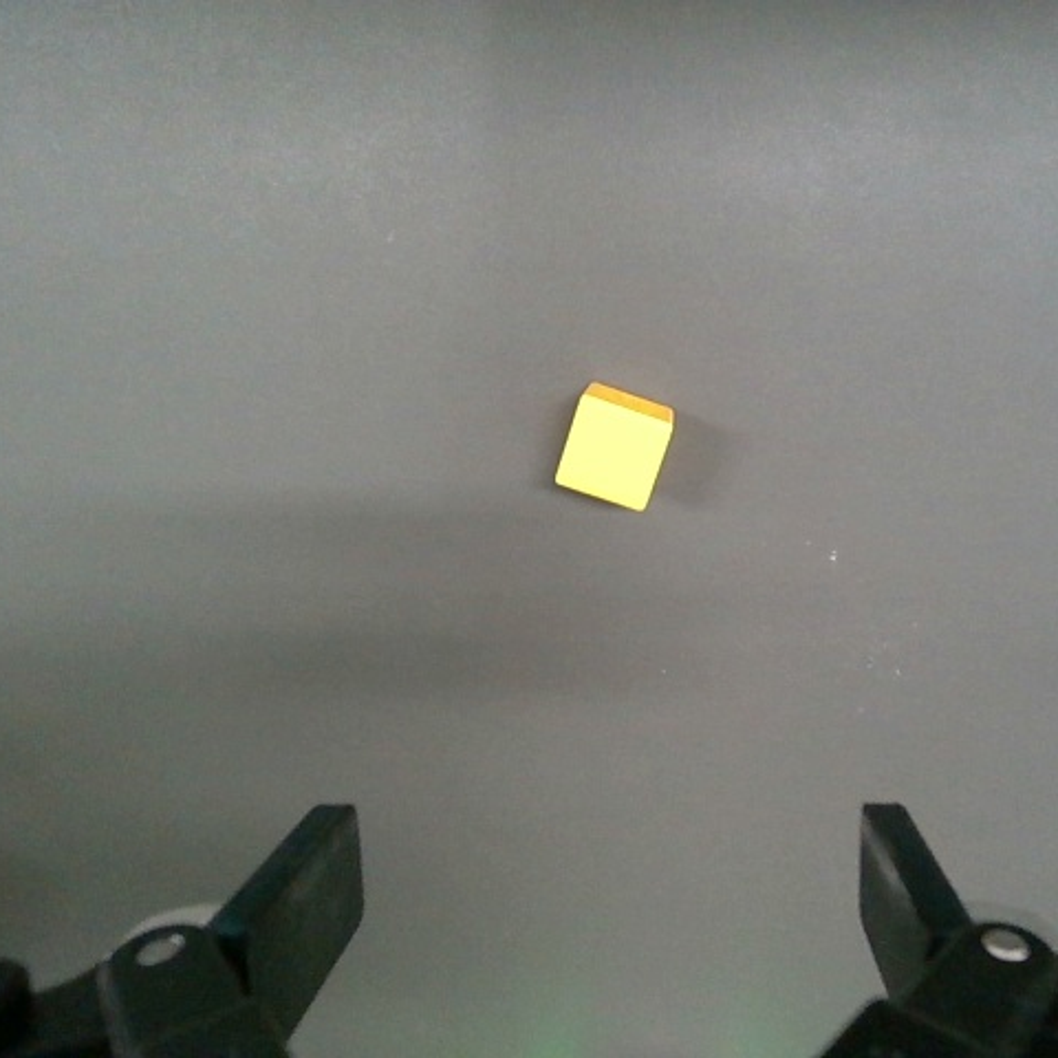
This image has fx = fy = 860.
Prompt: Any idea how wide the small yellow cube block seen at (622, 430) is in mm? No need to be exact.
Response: 49 millimetres

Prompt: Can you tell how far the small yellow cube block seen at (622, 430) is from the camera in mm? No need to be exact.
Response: 444 millimetres

